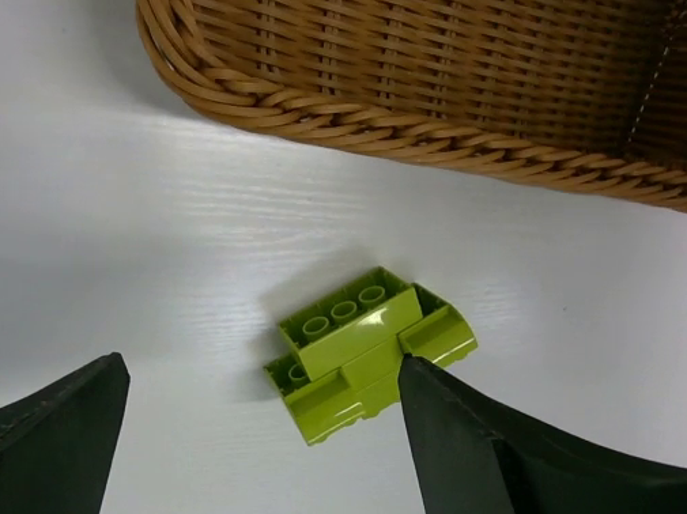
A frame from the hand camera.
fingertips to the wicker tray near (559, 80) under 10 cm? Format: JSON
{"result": false}

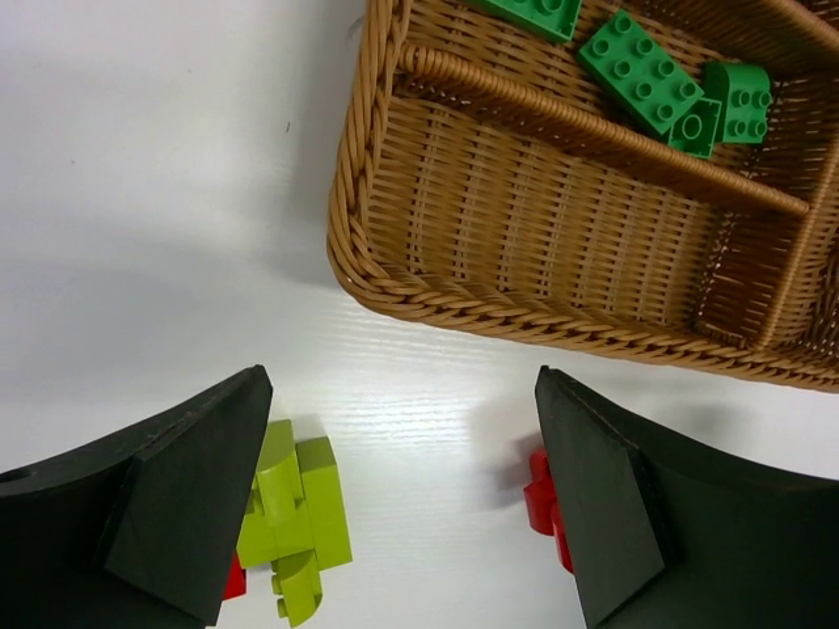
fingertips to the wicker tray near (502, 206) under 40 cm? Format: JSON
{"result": true}

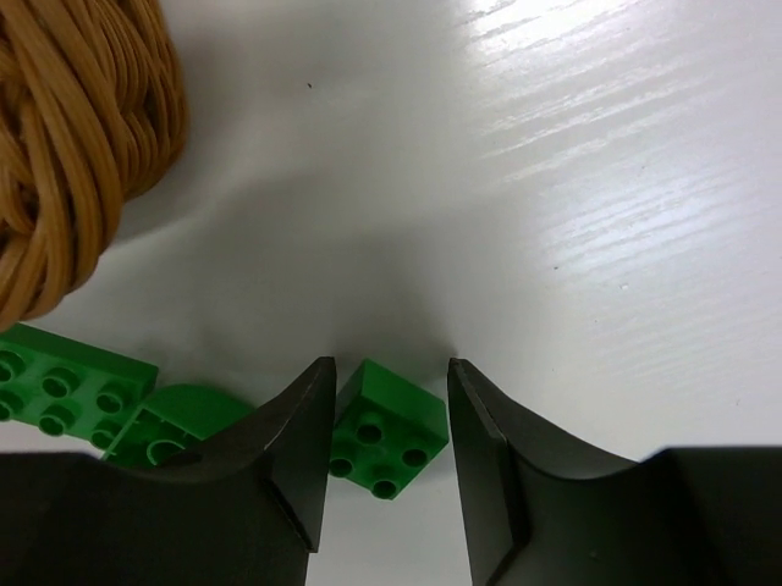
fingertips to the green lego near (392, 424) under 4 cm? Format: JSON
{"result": true}

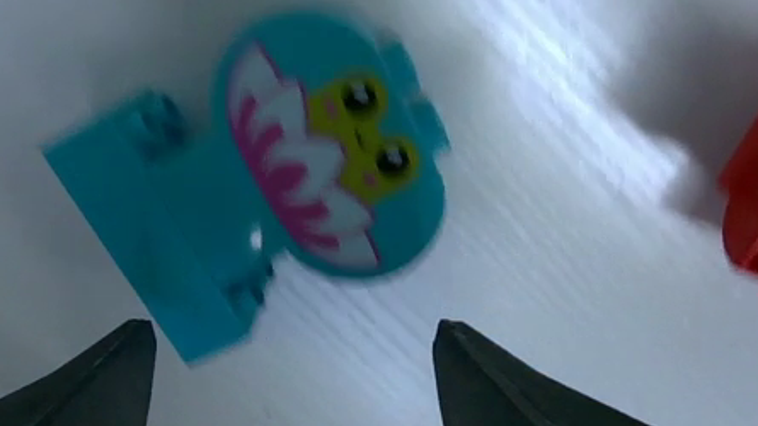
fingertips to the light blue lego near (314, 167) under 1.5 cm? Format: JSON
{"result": false}

